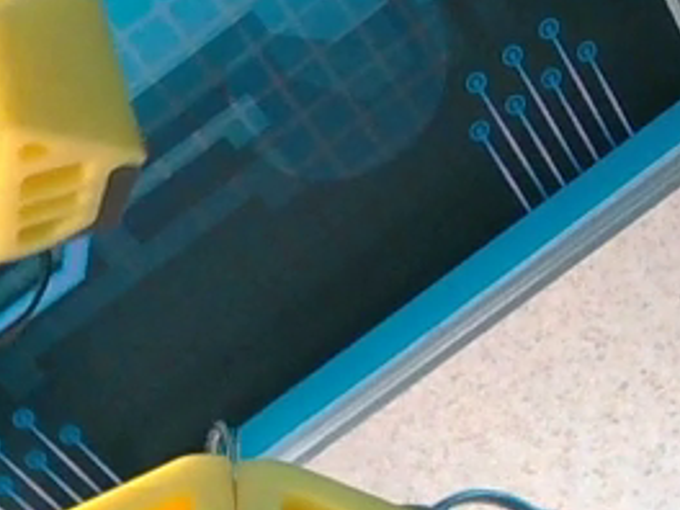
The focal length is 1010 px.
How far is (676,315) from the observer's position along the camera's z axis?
2.418 ft

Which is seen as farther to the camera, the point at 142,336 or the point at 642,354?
the point at 142,336

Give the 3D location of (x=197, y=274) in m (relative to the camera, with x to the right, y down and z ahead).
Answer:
(-0.118, 0.015, 0.826)

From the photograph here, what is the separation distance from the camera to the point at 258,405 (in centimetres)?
90.7

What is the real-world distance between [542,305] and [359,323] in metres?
0.17

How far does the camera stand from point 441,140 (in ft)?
2.77

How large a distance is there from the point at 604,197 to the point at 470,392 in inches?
8.75

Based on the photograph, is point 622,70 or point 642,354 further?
point 622,70

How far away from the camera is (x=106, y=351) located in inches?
32.69

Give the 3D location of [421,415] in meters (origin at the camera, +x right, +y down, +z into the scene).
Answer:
(0.059, 0.120, 0.795)

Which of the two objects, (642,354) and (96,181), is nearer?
(96,181)

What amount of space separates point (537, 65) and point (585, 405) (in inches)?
11.11

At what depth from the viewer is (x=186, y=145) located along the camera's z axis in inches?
30.35

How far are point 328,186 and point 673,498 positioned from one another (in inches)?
13.43

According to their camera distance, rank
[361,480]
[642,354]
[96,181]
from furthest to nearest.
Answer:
[361,480]
[642,354]
[96,181]

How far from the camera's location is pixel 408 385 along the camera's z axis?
833mm

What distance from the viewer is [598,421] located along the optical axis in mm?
710

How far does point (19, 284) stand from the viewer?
0.78 meters

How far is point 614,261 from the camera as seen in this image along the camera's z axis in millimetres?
804

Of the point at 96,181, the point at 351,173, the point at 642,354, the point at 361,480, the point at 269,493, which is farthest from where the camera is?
the point at 351,173

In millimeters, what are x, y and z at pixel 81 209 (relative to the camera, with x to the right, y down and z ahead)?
(-44, -8, 168)

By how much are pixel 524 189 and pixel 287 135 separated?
22.4cm

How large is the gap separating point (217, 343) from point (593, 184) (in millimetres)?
351
